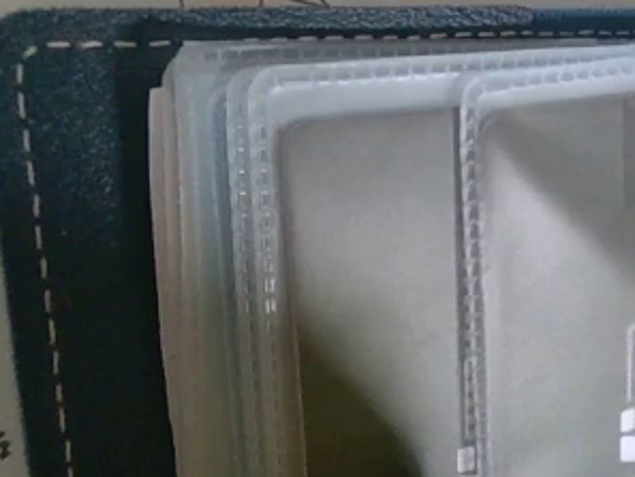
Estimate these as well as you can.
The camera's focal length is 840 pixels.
What's the range from the camera to the spot at pixel (450, 78)?
A. 85 mm
B. 161 mm
A

How far is the spot at pixel (445, 125) from me, looking through this camera?
A. 446 mm
B. 85 mm
C. 257 mm
D. 148 mm
B

Along the viewing direction, how far away is the spot at pixel (20, 180)?
A. 57 mm
B. 163 mm
C. 81 mm
D. 115 mm
C

